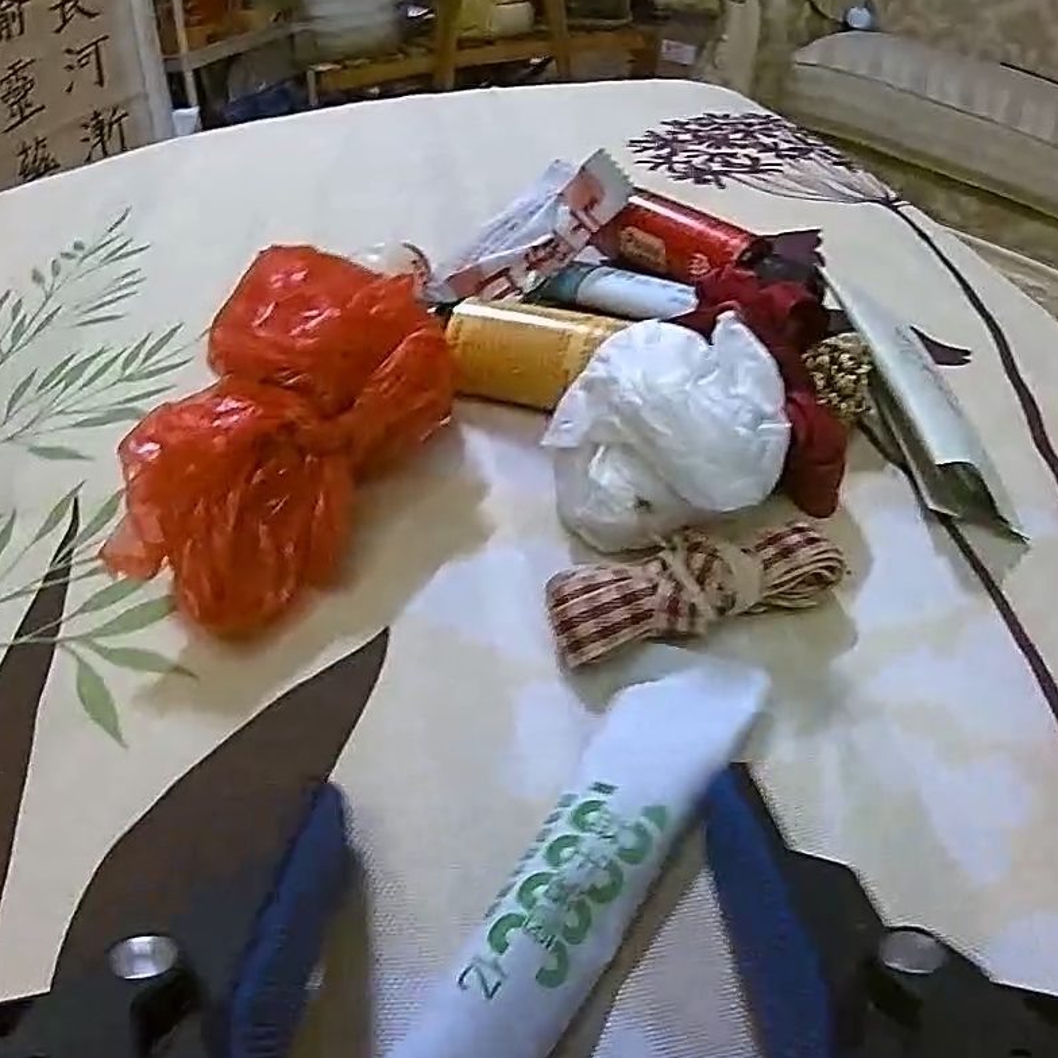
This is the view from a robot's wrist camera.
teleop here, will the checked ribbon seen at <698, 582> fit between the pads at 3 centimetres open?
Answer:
Yes.
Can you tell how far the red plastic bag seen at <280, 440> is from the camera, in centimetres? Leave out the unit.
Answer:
14.6
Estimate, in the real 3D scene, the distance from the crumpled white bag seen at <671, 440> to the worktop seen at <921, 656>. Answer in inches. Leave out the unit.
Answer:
2.5
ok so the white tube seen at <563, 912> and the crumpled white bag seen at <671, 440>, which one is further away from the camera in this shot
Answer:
crumpled white bag
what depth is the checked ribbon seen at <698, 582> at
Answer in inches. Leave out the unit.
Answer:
5.5
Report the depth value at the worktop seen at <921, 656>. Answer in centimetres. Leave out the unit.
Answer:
14.3
